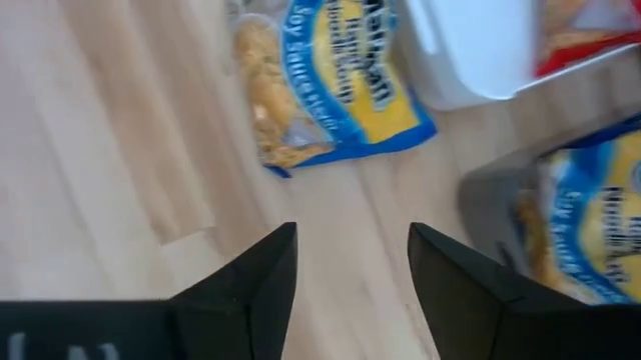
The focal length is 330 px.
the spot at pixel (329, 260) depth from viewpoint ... 245 mm.
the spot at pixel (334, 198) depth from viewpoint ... 244 mm.
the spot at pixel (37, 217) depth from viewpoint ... 233 mm.
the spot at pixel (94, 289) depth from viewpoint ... 237 mm.
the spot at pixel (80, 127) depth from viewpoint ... 233 mm.
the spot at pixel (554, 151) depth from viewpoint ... 199 mm.
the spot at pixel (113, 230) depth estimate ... 236 mm.
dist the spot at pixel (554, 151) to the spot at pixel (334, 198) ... 147 mm.
